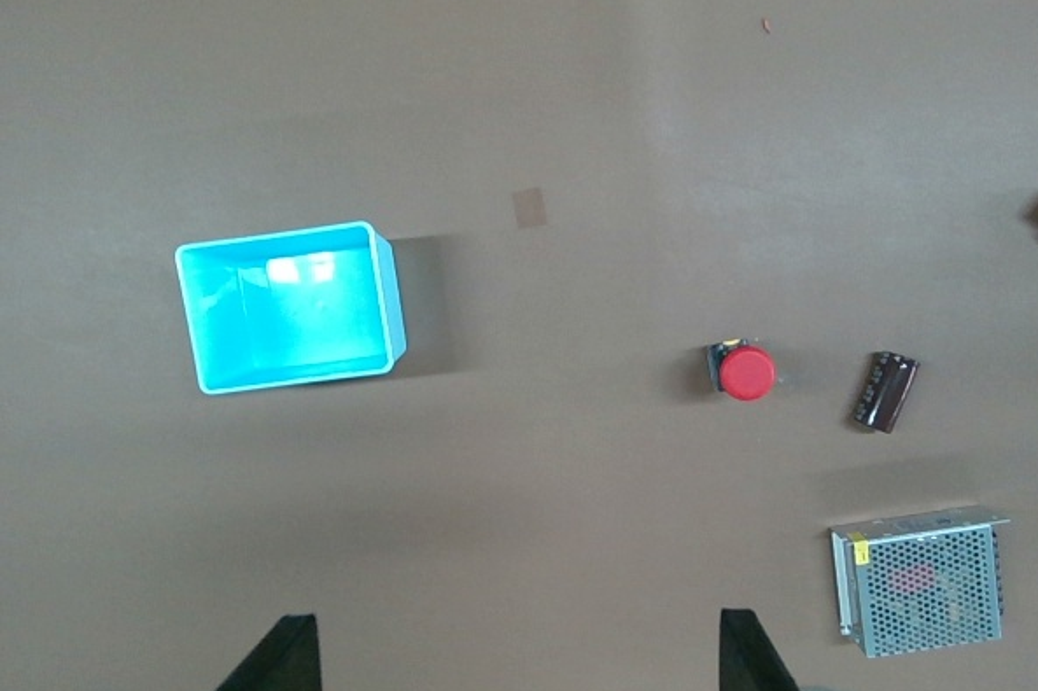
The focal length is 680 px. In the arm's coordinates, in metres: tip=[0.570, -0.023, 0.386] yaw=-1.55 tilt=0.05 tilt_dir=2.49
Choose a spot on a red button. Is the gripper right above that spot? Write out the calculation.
Red button: at (748, 373)
Where the gripper would land: (567, 387)
Error right in the image ~ 0.129 m
Error up in the image ~ 0.019 m
Image right, in the arm's axes = (cos(yaw), sin(yaw)) = (cos(-1.55), sin(-1.55)) = (0.021, -1.000)
Image up, in the arm's axes = (-sin(yaw), cos(yaw)) = (1.000, 0.021)
Move = error right * image right + error up * image up = 0.129 * (0.021, -1.000) + 0.019 * (1.000, 0.021) = (0.022, -0.129) m
New position = tip + move = (0.570, -0.023) + (0.022, -0.129) = (0.592, -0.152) m
Length of the move = sqrt(0.022**2 + (-0.129)**2) = 0.131 m
Lined up (within 0.02 m)? 0.131 >= 0.02, so no
